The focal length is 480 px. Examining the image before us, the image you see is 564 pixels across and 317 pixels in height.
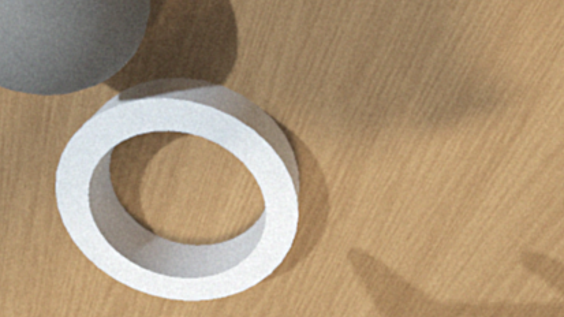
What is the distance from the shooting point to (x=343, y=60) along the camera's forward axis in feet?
0.64

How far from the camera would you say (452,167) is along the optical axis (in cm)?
21.6

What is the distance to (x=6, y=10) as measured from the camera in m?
0.13

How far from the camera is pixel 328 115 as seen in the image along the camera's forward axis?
207 mm

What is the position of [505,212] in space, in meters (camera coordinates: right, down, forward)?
(0.108, 0.026, 0.226)

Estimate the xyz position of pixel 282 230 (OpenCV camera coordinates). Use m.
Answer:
(0.000, 0.031, 0.208)

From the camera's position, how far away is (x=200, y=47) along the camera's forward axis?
0.20m

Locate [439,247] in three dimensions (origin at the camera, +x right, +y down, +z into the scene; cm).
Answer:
(7.9, 4.5, 23.8)

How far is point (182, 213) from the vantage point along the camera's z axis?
237 millimetres

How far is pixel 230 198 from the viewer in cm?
23.1

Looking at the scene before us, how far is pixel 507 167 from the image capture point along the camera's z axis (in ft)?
0.70

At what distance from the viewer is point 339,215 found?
0.761ft
